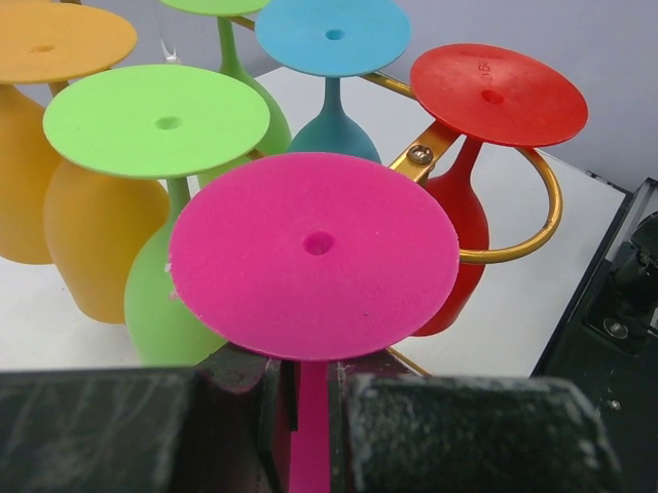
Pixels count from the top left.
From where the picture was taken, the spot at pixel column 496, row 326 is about 498 mm away.
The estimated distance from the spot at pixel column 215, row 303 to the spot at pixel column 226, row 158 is 60 mm.
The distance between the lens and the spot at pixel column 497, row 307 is 517 mm.
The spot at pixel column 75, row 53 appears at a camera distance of 167 mm.
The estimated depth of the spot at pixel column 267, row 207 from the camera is 111 mm.
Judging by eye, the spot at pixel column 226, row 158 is 133 mm from the camera.
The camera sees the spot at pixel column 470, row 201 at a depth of 222 mm.
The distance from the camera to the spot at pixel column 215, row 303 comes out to 91 mm.
